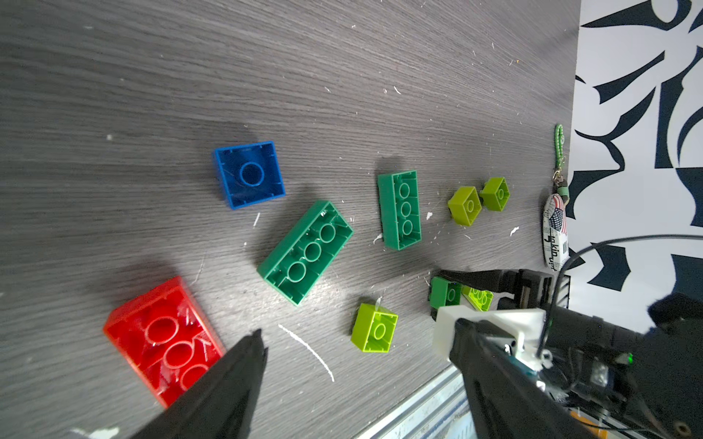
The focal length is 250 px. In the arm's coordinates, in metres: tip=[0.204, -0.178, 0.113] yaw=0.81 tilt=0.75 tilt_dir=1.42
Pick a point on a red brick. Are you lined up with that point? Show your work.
Red brick: pixel (163, 342)
Spot straight below the gripper: (283, 289)
Offset right in the picture ≈ -0.061 m
Offset up in the picture ≈ -0.013 m
Picture right, in the arm's axes = (cos(yaw), sin(yaw)) = (cos(0.81), sin(0.81)) = (0.689, 0.724)
Picture up, in the arm's axes = (-sin(yaw), cos(yaw)) = (-0.724, 0.689)
Move = offset right · picture right + offset up · picture up = -0.061 · (0.689, 0.724) + (-0.013) · (-0.724, 0.689) = (-0.033, -0.053) m
Target = tip + move = (0.204, -0.178) + (-0.033, -0.053) = (0.171, -0.231) m
Distance to move = √((-0.033)² + (-0.053)²) = 0.062 m
Lined up (within 0.02 m)? 0.062 ≥ 0.02, so no
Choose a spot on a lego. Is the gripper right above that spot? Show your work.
Lego: pixel (306, 253)
Spot straight below the gripper: (283, 289)
Offset right in the picture ≈ 0.018 m
Offset up in the picture ≈ 0.019 m
Picture right, in the arm's axes = (cos(yaw), sin(yaw)) = (cos(0.81), sin(0.81)) = (0.689, 0.724)
Picture up, in the arm's axes = (-sin(yaw), cos(yaw)) = (-0.724, 0.689)
Move = offset right · picture right + offset up · picture up = 0.018 · (0.689, 0.724) + 0.019 · (-0.724, 0.689) = (-0.001, 0.026) m
Target = tip + move = (0.204, -0.178) + (-0.001, 0.026) = (0.203, -0.152) m
Distance to move = √((-0.001)² + 0.026²) = 0.026 m
Lined up (within 0.02 m)? 0.026 ≥ 0.02, so no
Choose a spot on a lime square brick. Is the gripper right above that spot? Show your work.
Lime square brick: pixel (374, 328)
Spot straight below the gripper: (283, 289)
Offset right in the picture ≈ 0.079 m
Offset up in the picture ≈ -0.051 m
Picture right, in the arm's axes = (cos(yaw), sin(yaw)) = (cos(0.81), sin(0.81)) = (0.689, 0.724)
Picture up, in the arm's axes = (-sin(yaw), cos(yaw)) = (-0.724, 0.689)
Move = offset right · picture right + offset up · picture up = 0.079 · (0.689, 0.724) + (-0.051) · (-0.724, 0.689) = (0.091, 0.022) m
Target = tip + move = (0.204, -0.178) + (0.091, 0.022) = (0.295, -0.156) m
Distance to move = √(0.091² + 0.022²) = 0.094 m
Lined up (within 0.02 m)? 0.094 ≥ 0.02, so no
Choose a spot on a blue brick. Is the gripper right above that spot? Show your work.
Blue brick: pixel (249, 174)
Spot straight below the gripper: (283, 289)
Offset right in the picture ≈ -0.019 m
Offset up in the picture ≈ 0.068 m
Picture right, in the arm's axes = (cos(yaw), sin(yaw)) = (cos(0.81), sin(0.81)) = (0.689, 0.724)
Picture up, in the arm's axes = (-sin(yaw), cos(yaw)) = (-0.724, 0.689)
Move = offset right · picture right + offset up · picture up = -0.019 · (0.689, 0.724) + 0.068 · (-0.724, 0.689) = (-0.062, 0.033) m
Target = tip + move = (0.204, -0.178) + (-0.062, 0.033) = (0.142, -0.145) m
Distance to move = √((-0.062)² + 0.033²) = 0.070 m
Lined up (within 0.02 m)? 0.070 ≥ 0.02, so no
